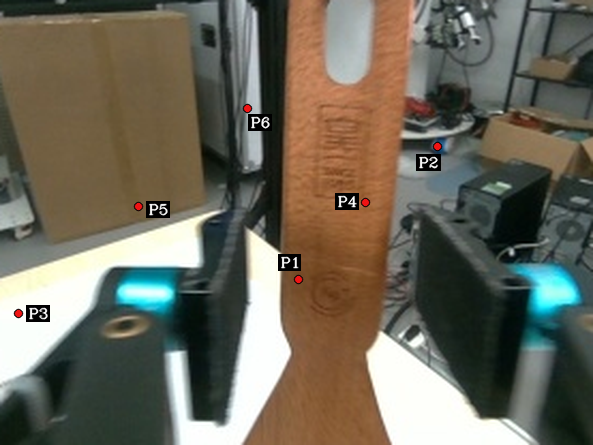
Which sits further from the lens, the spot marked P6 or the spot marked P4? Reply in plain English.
The more distant is the spot marked P6.
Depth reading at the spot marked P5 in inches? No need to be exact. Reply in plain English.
84 inches or so.
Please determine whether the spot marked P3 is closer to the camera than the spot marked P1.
no
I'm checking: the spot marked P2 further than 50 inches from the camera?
yes
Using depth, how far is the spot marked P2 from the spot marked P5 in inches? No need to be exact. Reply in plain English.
~73 inches
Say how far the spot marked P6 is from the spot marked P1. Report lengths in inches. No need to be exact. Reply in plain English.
Best guess: 68 inches.
